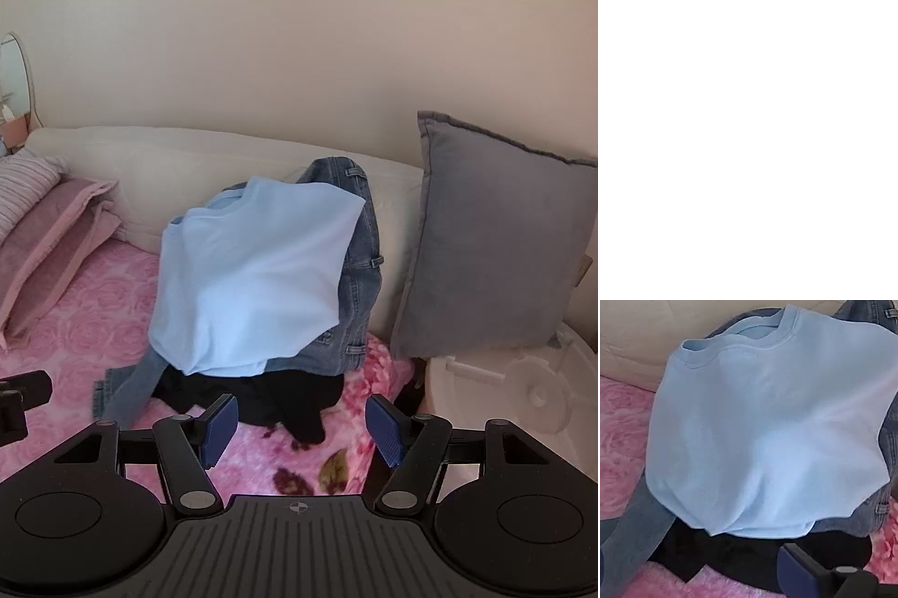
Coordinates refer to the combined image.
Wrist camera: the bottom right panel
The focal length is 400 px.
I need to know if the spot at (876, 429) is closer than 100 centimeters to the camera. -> yes
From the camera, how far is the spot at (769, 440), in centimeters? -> ~43.2 centimeters
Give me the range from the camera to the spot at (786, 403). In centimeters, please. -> ~44.4 centimeters
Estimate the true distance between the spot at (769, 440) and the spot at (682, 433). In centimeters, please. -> ~13.4 centimeters
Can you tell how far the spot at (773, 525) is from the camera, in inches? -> ~18.2 inches
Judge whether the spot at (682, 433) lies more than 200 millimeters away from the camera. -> yes
